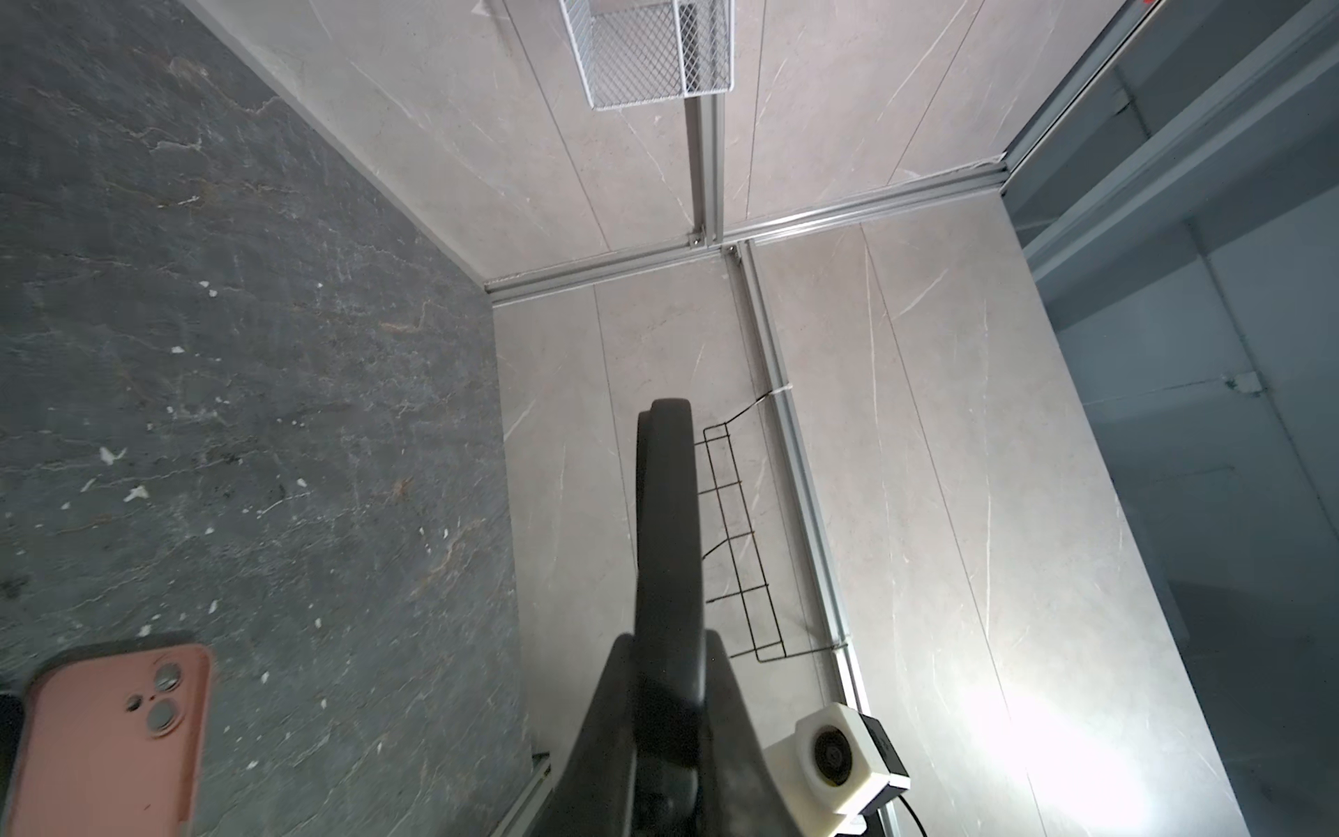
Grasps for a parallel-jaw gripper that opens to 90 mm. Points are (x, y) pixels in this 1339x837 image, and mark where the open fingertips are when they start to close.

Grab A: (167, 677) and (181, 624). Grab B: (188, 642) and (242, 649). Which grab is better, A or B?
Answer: A

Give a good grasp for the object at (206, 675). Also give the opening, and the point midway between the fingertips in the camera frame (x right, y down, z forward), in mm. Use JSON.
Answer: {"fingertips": [[139, 760], [234, 701]], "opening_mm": 50, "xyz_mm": [-275, 177, 270]}

